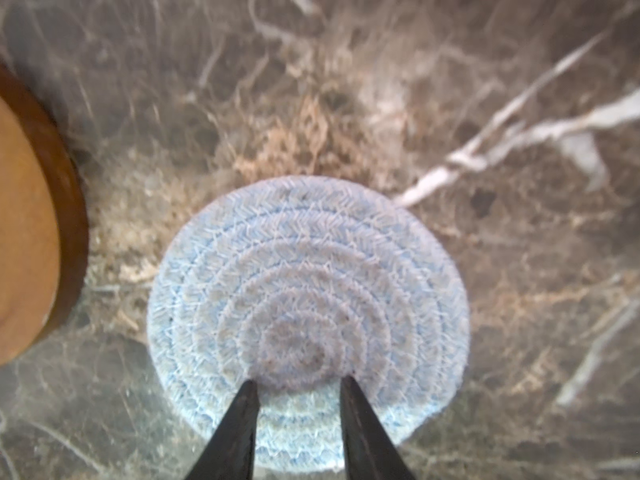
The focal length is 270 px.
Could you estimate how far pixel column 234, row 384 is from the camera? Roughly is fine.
~9 cm
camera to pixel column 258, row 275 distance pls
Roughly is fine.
~8 cm
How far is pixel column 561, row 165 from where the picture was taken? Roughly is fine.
~9 cm
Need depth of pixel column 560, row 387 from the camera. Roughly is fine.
~10 cm
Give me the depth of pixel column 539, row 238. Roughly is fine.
~9 cm
